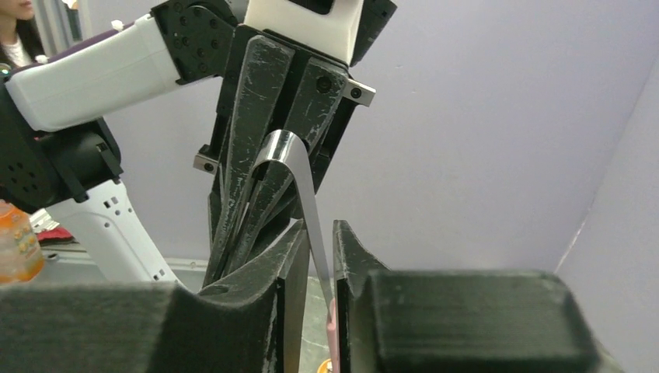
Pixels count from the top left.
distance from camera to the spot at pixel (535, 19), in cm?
56.4 cm.

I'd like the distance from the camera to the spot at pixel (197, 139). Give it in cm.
65.4 cm.

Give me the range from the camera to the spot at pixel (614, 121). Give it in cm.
64.2 cm.

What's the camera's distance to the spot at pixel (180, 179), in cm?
69.0 cm.

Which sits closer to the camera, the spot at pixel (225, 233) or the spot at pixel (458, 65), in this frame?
The spot at pixel (225, 233).

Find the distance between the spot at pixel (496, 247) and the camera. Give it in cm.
76.3 cm.

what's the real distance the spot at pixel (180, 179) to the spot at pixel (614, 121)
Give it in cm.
86.3 cm.

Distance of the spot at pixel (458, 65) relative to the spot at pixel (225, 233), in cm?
56.8 cm.

